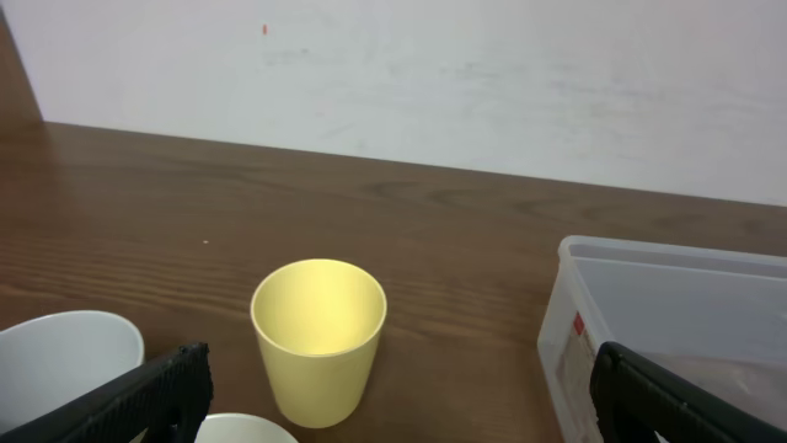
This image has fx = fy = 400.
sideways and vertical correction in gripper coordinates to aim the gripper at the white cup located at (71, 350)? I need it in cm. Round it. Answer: Move 16 centimetres left and 8 centimetres down.
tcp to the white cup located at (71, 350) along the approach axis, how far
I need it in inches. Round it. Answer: Around 3 inches forward.
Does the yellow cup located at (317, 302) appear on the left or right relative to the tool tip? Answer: Hmm, left.
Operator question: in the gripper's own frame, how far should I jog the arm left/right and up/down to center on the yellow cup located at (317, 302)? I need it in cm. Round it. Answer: Shift 5 centimetres left and 9 centimetres down.
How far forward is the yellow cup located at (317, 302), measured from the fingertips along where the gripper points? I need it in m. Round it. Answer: 0.14 metres or so.
